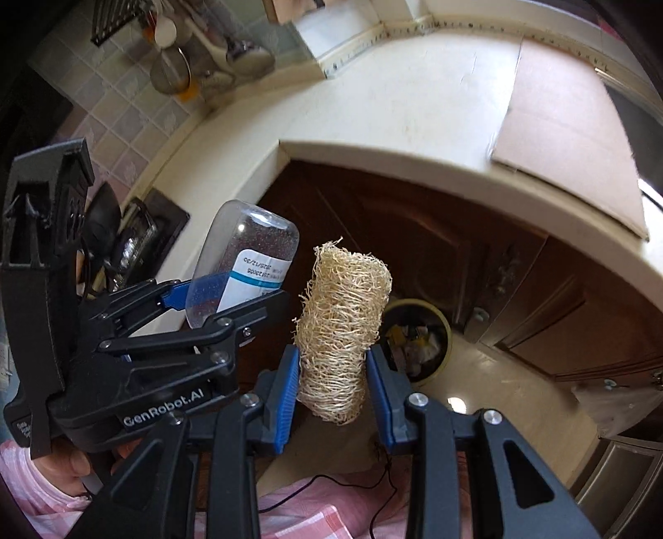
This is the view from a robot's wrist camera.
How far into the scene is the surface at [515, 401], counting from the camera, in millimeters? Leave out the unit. 619
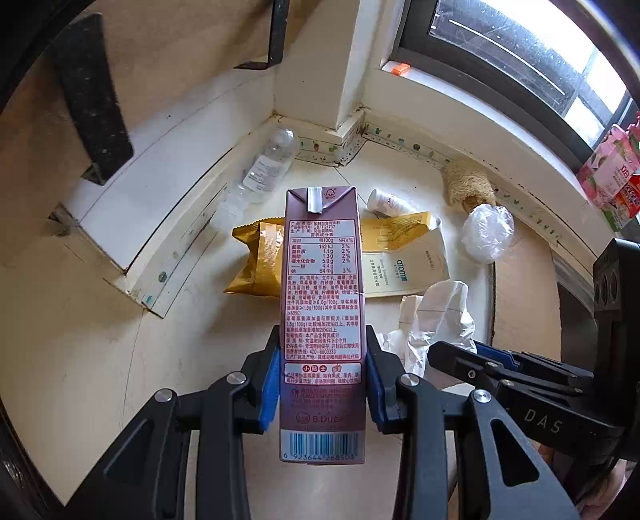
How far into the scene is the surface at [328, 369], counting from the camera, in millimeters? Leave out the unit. 95
